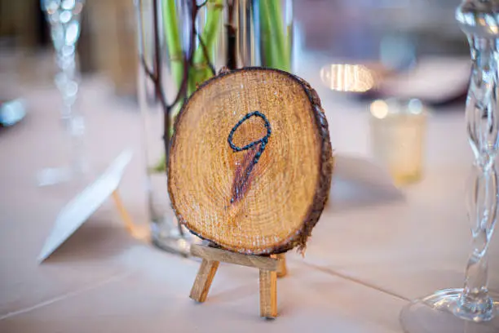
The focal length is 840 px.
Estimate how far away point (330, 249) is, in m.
0.59
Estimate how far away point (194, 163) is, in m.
0.50
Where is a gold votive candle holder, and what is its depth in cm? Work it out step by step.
Location: (399, 137)
Edges: (393, 99), (406, 184)
Size in pixels = √((406 − 393)² + (184 − 99)²) = 86 px
True size ≈ 7.3 cm
Distance from the camera = focal length × true size ÷ size in pixels = 840 × 7.3 ÷ 86 = 71.3 cm
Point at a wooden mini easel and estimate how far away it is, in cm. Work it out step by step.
Location: (249, 260)
Edges: (191, 254), (276, 282)
Size in pixels = √((276 − 191)² + (282 − 254)²) = 89 px
True size ≈ 5.3 cm
Distance from the camera = focal length × true size ÷ size in pixels = 840 × 5.3 ÷ 89 = 50.0 cm
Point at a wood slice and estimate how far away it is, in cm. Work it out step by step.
Location: (251, 161)
Edges: (245, 252), (258, 68)
Size in pixels = √((258 − 245)² + (252 − 68)²) = 184 px
True size ≈ 10.6 cm
Distance from the camera = focal length × true size ÷ size in pixels = 840 × 10.6 ÷ 184 = 48.4 cm
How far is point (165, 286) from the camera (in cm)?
53.4
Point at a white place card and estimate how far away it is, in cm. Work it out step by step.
Location: (85, 205)
Edges: (37, 259), (131, 153)
Size in pixels = √((131 − 37)² + (259 − 153)²) = 142 px
True size ≈ 9.9 cm
Distance from the camera = focal length × true size ÷ size in pixels = 840 × 9.9 ÷ 142 = 58.6 cm
